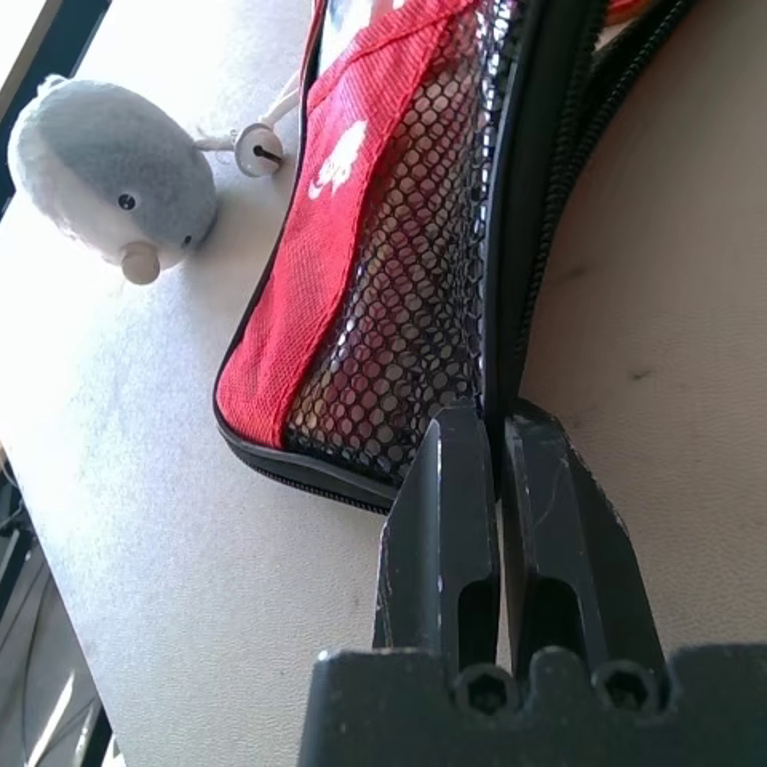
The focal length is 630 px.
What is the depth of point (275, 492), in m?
0.187
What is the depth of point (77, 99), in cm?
24.3
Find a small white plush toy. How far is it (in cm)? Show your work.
Location: (109, 171)
Edge pixels: (68, 233), (161, 111)
Span in the image = √((161 - 68)² + (233 - 111)²) = 153 px
Actual span ≈ 6.3 cm
Depth = focal length · actual span / span in the image = 630 · 6.3 / 153 = 25.9 cm
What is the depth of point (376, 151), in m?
0.148
